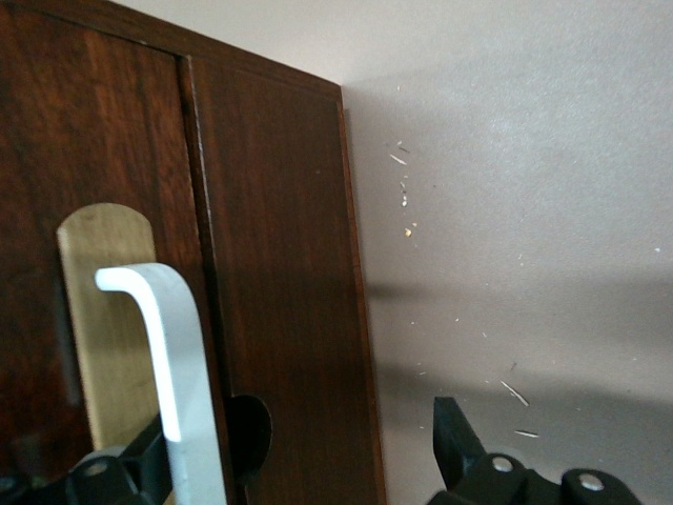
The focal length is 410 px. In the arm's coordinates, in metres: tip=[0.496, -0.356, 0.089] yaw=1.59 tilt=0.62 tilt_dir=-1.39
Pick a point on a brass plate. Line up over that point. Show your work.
Brass plate: at (100, 316)
Where the gripper would land: (314, 411)
Offset right in the image ≈ -0.037 m
Offset up in the image ≈ 0.051 m
Image right, in the arm's axes = (cos(yaw), sin(yaw)) = (cos(1.59), sin(1.59)) = (-0.019, 1.000)
Image up, in the arm's axes = (-sin(yaw), cos(yaw)) = (-1.000, -0.019)
Move = offset right * image right + offset up * image up = -0.037 * (-0.019, 1.000) + 0.051 * (-1.000, -0.019) = (-0.050, -0.038) m
Target = tip + move = (0.496, -0.356) + (-0.050, -0.038) = (0.446, -0.394) m
Length of the move = sqrt((-0.050)^2 + (-0.038)^2) = 0.063 m
Lined up before moving (within 0.02 m)? 0.063 >= 0.02, so no
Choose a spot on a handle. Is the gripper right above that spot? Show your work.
Handle: at (174, 358)
Where the gripper would land: (314, 411)
Offset right in the image ≈ -0.006 m
Offset up in the image ≈ 0.042 m
Image right, in the arm's axes = (cos(yaw), sin(yaw)) = (cos(1.59), sin(1.59)) = (-0.019, 1.000)
Image up, in the arm's axes = (-sin(yaw), cos(yaw)) = (-1.000, -0.019)
Move = offset right * image right + offset up * image up = -0.006 * (-0.019, 1.000) + 0.042 * (-1.000, -0.019) = (-0.042, -0.007) m
Target = tip + move = (0.496, -0.356) + (-0.042, -0.007) = (0.454, -0.363) m
Length of the move = sqrt((-0.042)^2 + (-0.007)^2) = 0.043 m
Lined up (within 0.02 m)? 0.043 >= 0.02, so no
